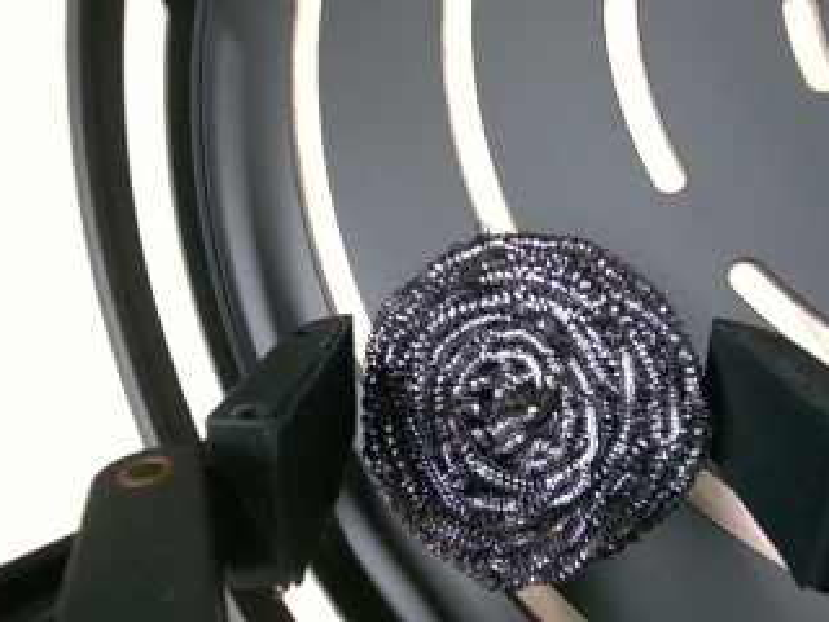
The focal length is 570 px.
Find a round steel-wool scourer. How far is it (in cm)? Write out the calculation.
Position in the image: (537, 426)
Edge pixels: (434, 263), (623, 546)
Size in pixels = sqrt((623 - 434)**2 + (546 - 263)**2) = 340 px
Actual size ~ 4.6 cm
Depth = focal length * actual size / size in pixels = 570 * 4.6 / 340 = 7.7 cm
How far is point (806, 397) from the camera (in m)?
0.07
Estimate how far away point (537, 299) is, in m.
0.08
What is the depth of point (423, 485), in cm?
7.5
